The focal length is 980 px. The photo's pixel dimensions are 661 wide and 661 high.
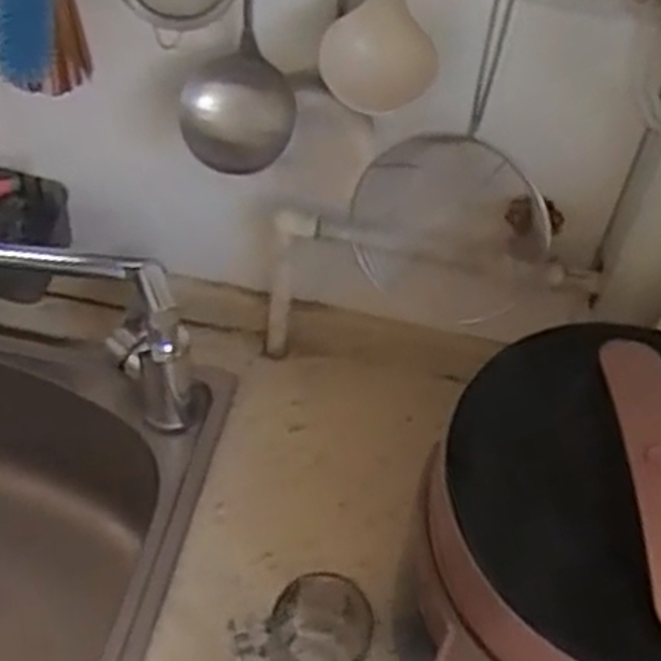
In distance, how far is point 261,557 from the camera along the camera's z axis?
2.792ft

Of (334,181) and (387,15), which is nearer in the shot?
(387,15)

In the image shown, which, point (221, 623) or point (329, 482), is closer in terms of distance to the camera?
point (221, 623)

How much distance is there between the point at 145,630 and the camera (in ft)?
2.667

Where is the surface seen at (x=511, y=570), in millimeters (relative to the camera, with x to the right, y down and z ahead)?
(157, 206, 875)

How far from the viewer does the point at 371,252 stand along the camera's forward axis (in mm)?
854

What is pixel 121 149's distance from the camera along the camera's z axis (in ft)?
2.844

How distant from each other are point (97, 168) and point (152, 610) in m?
0.384

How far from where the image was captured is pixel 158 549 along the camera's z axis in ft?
2.864

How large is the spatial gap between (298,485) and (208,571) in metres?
0.131

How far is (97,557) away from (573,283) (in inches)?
22.90

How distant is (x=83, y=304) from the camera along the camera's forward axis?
100.2cm

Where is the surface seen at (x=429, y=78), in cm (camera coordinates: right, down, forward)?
(7.3, -18.6, 71.1)

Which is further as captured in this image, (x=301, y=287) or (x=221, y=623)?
(x=301, y=287)

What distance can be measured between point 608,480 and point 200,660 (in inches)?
13.73

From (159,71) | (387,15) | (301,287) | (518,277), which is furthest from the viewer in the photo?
(301,287)

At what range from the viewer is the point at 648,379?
662 mm

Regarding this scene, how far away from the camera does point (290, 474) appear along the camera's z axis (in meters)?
0.939

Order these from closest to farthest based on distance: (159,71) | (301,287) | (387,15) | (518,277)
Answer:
(387,15) → (159,71) → (518,277) → (301,287)

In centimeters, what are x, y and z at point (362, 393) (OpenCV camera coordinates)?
(3.1, 6.0, 95.4)

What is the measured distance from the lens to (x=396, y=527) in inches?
35.59

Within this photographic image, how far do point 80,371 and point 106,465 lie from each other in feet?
0.345

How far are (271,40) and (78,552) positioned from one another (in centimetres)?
60.8
